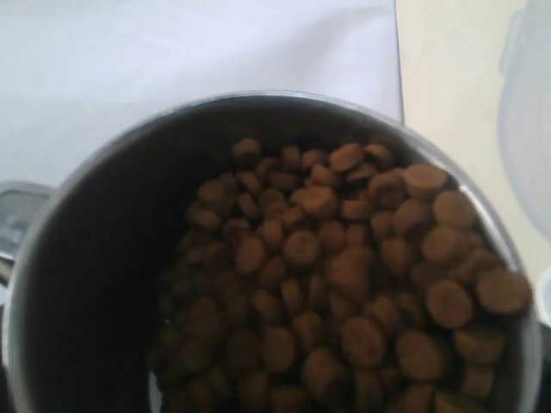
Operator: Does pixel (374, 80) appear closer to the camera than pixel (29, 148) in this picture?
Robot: No
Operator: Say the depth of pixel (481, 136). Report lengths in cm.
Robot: Roughly 35.2cm
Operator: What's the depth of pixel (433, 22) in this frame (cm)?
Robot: Roughly 38.4cm
